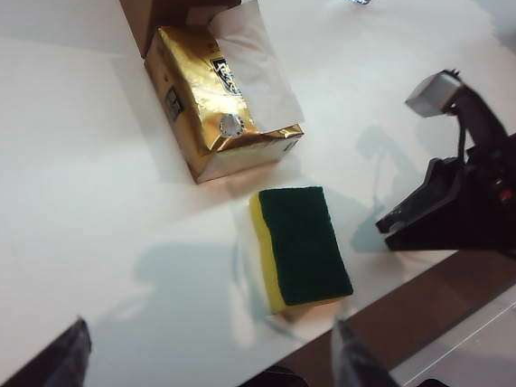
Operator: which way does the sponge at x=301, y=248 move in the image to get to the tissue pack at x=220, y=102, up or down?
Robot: up
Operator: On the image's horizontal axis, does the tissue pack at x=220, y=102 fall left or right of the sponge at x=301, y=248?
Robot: left
